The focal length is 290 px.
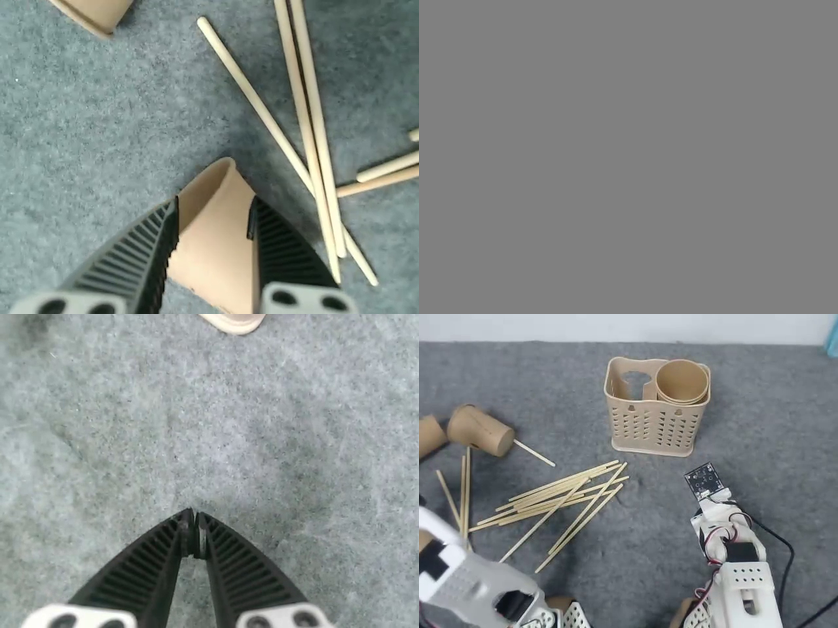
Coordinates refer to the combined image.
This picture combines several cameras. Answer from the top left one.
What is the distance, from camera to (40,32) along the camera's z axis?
20.4cm

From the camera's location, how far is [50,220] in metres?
0.246

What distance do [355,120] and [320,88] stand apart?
2.9 cm

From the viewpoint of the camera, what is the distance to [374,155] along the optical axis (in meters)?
0.180

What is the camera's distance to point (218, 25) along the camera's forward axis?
17.5cm

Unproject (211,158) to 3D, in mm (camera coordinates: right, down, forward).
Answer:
(2, -1, 203)

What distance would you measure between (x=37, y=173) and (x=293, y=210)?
0.649 feet

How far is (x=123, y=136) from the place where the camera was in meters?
0.210

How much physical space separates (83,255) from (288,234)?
0.203 m

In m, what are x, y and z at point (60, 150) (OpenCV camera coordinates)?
(-0.112, -0.007, 0.225)

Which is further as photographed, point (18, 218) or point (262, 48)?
point (18, 218)

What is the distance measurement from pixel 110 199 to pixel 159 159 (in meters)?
0.053

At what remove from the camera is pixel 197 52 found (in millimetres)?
182

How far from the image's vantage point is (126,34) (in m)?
0.190

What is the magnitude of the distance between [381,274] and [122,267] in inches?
7.31

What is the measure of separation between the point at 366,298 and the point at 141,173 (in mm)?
181

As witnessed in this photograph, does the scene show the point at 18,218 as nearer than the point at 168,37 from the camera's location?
No

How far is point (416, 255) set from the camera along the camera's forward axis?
0.622 feet

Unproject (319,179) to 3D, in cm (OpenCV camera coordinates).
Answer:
(6.9, 1.3, 18.5)

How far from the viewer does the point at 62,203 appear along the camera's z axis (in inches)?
9.36
